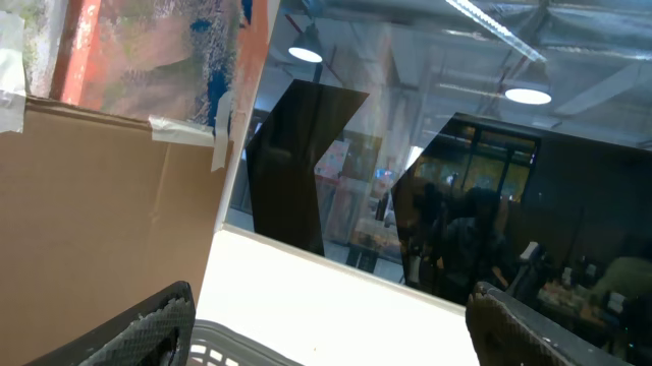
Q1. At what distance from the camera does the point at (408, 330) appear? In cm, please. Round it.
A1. 75 centimetres

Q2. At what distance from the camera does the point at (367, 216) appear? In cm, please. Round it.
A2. 82 centimetres

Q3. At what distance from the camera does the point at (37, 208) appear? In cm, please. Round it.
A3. 46 centimetres

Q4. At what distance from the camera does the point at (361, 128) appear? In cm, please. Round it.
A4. 82 centimetres

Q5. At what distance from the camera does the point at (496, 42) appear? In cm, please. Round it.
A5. 73 centimetres

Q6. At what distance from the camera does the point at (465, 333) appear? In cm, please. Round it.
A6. 71 centimetres

